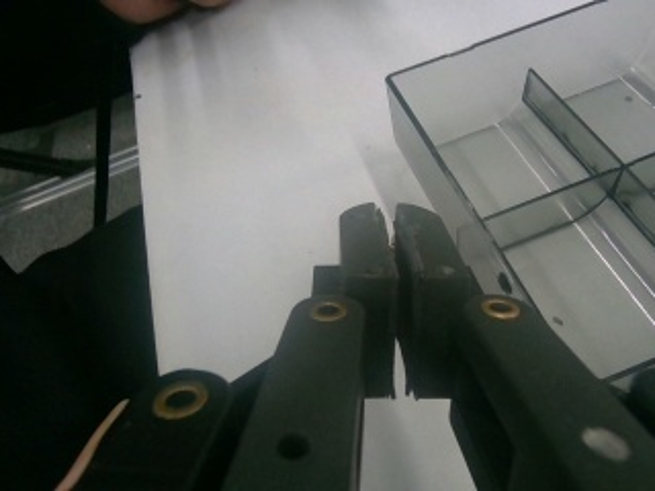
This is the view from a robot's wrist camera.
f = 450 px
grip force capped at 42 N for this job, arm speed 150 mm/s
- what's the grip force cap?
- 42 N
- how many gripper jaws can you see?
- two
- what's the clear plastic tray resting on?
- the white tabletop
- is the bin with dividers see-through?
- Yes, it's see-through plastic.
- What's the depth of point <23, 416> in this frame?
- 197 millimetres
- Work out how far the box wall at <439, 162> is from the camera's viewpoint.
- 137 millimetres
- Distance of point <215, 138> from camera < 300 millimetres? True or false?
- true
